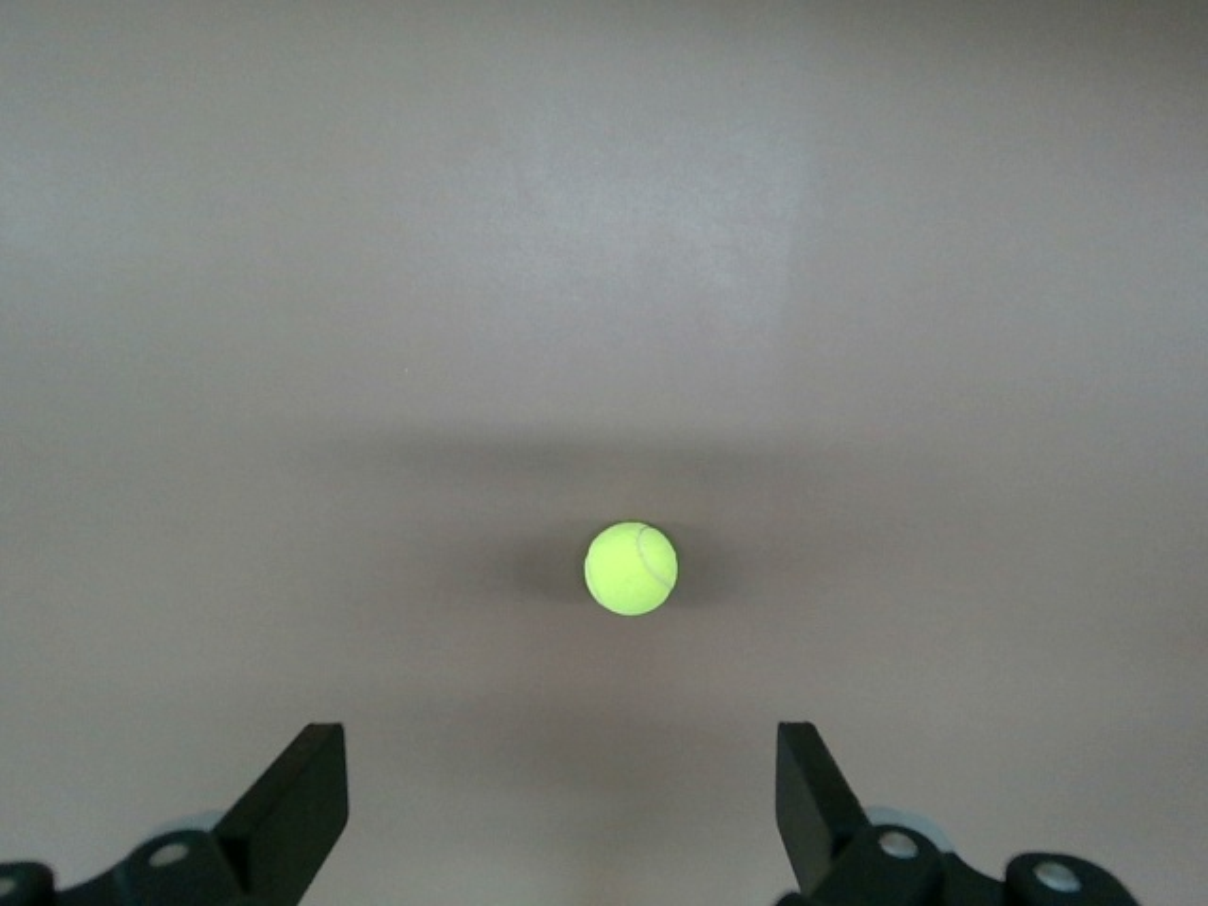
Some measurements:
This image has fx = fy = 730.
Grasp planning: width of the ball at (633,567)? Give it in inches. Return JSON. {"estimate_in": 2.5}
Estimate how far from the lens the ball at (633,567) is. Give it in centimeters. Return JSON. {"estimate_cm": 47.3}
